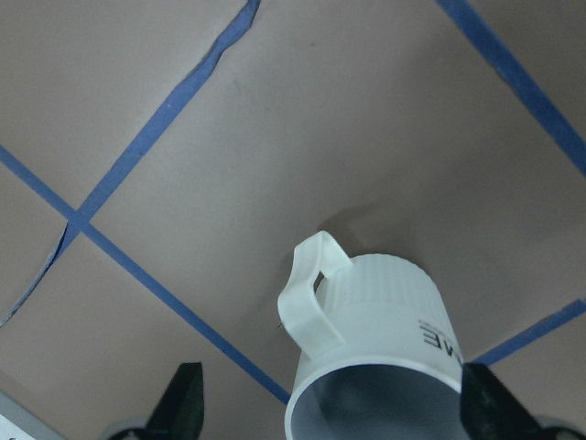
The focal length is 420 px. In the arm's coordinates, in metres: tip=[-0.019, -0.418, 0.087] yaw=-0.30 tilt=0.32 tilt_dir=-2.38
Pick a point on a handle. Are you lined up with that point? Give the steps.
Handle: pixel (311, 298)
Where the gripper would land: (331, 352)
Error right in the picture ≈ -0.010 m
Error up in the picture ≈ 0.021 m
Picture right, in the arm's axes = (cos(yaw), sin(yaw)) = (cos(-0.30), sin(-0.30)) = (0.955, -0.296)
Picture up, in the arm's axes = (-sin(yaw), cos(yaw)) = (0.296, 0.955)
Move = error right × picture right + error up × picture up = -0.010 × (0.955, -0.296) + 0.021 × (0.296, 0.955) = (-0.003, 0.023) m
Goal = tip + move = (-0.019, -0.418) + (-0.003, 0.023) = (-0.022, -0.395) m
Distance to move = √((-0.003)² + 0.023²) = 0.023 m
Lined up (within 0.02 m)? 0.023 ≥ 0.02, so no
